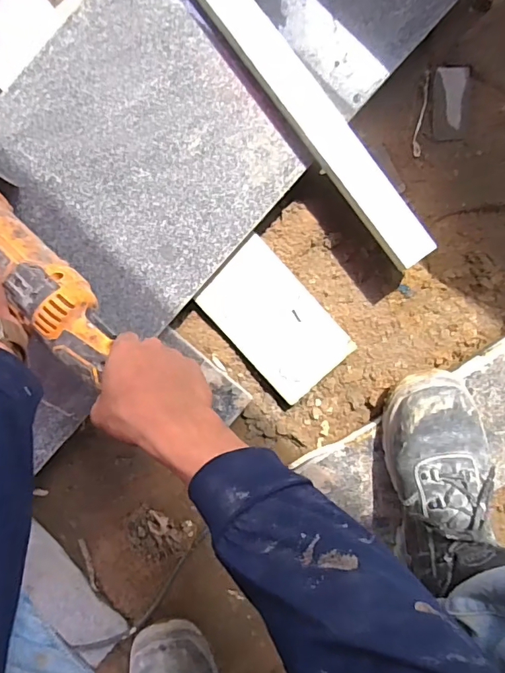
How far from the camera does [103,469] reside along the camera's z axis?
57.5 cm

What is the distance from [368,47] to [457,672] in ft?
1.755

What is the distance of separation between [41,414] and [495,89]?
2.081ft

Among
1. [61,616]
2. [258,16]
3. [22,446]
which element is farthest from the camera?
[61,616]

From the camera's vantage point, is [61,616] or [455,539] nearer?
[455,539]

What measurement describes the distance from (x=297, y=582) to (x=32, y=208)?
45.0 cm

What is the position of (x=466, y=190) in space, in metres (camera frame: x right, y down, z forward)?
(0.254, -0.173, 0.551)

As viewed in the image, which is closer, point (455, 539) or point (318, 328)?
point (455, 539)

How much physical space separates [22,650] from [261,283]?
1.261 ft

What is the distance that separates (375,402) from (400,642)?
1.126 feet

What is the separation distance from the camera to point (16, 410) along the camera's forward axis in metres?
0.339

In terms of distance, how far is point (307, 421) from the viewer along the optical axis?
1.834 ft

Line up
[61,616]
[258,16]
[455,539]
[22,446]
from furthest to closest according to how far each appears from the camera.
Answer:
[61,616] > [258,16] > [455,539] > [22,446]

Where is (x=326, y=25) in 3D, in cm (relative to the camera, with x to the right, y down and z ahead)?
(7.7, -32.6, 48.8)

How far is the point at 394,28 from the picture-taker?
48.8cm

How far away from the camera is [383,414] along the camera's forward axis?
532 mm

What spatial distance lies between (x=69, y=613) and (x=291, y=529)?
44.5 centimetres

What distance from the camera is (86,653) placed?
1.859 ft

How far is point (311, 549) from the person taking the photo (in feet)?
0.859

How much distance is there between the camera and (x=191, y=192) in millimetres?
503

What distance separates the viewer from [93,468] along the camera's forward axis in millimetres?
577

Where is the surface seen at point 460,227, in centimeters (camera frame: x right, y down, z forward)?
(24.8, -13.1, 55.6)
